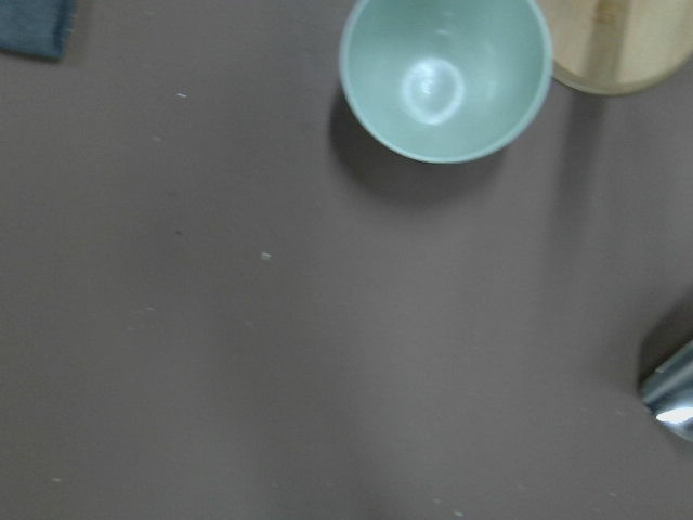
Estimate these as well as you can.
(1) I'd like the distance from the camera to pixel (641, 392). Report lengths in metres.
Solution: 0.371
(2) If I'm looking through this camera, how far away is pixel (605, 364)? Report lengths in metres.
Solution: 0.376
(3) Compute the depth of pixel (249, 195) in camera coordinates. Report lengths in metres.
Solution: 0.377
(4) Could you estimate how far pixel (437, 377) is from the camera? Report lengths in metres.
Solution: 0.377
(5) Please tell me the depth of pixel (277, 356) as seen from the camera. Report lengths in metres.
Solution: 0.378
